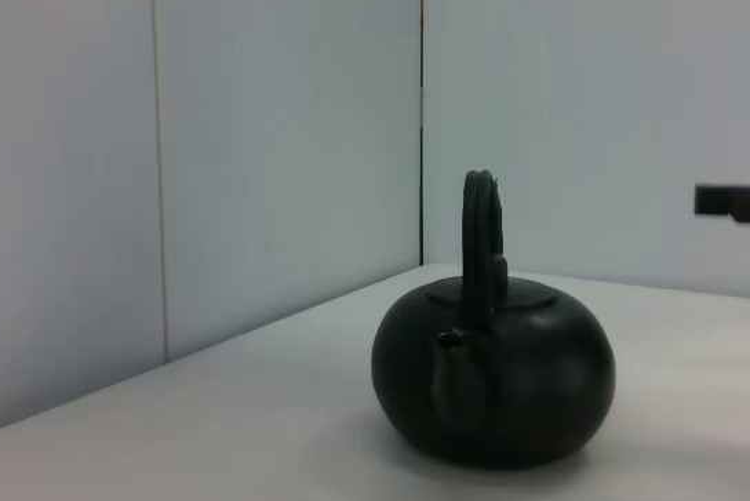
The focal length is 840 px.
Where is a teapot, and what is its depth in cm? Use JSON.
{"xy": [495, 373], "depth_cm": 41.7}
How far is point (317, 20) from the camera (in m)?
0.77
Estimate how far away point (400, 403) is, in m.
0.45
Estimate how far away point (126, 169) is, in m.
0.60
